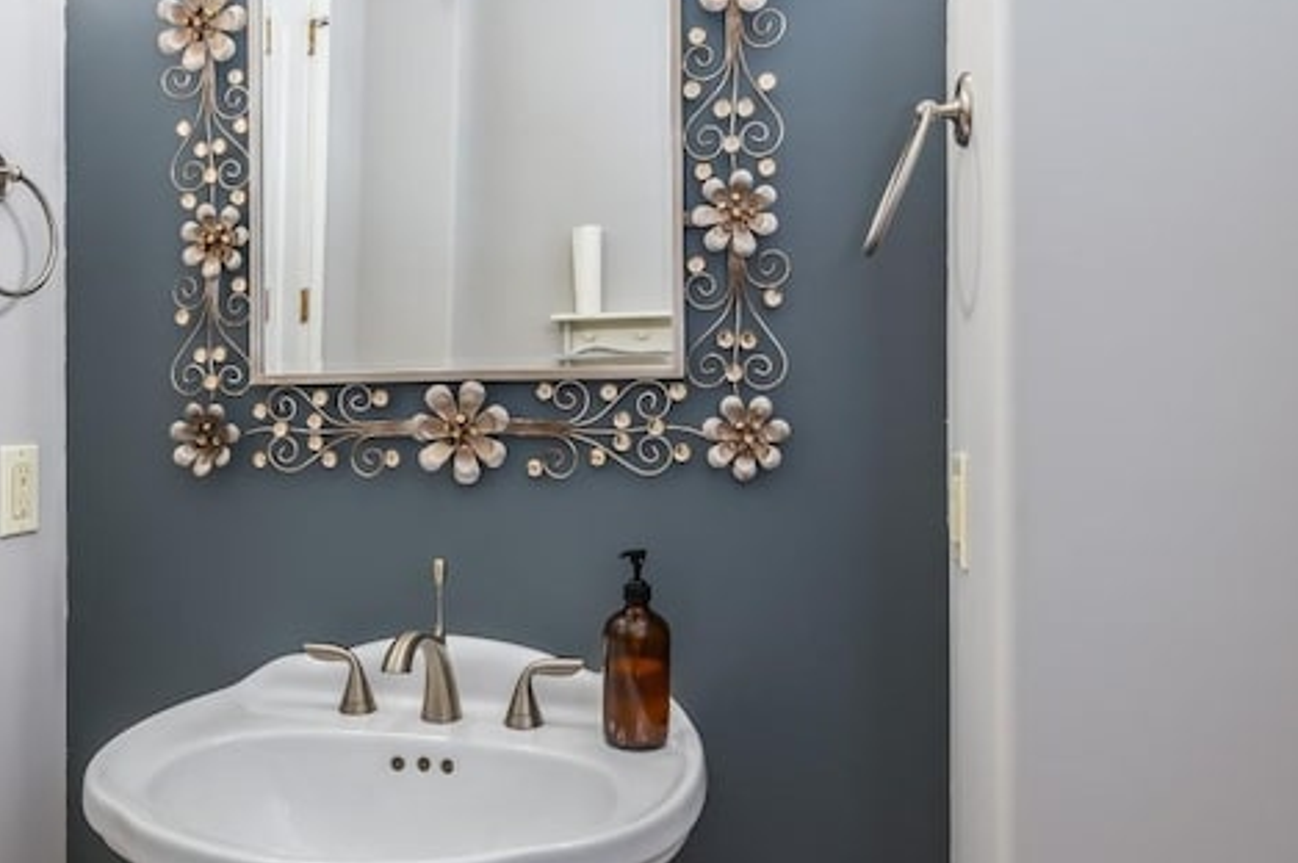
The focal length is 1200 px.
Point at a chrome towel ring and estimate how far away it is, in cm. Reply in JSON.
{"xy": [914, 150], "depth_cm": 112.7}
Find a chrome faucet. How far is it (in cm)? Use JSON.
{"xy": [433, 662], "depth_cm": 127.7}
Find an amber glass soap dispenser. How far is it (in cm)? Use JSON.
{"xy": [637, 667], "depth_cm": 117.8}
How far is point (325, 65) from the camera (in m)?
1.39
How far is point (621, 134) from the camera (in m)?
1.31
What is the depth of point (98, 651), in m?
1.44
